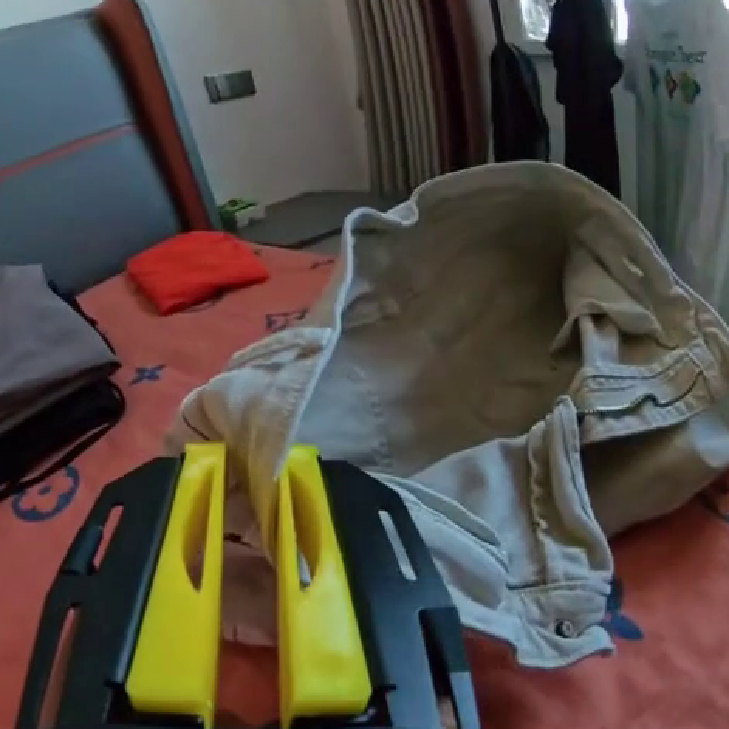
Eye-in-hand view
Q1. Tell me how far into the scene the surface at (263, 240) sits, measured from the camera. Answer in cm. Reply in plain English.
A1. The z-distance from the camera to the surface at (263, 240) is 118.0 centimetres.

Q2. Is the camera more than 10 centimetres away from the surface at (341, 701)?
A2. no

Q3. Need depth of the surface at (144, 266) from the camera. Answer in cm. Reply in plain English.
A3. Along the camera's viewing axis, the surface at (144, 266) is 84.6 centimetres out.

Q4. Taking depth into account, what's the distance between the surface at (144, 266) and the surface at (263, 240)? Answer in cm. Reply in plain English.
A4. The surface at (144, 266) and the surface at (263, 240) are 40.5 centimetres apart.

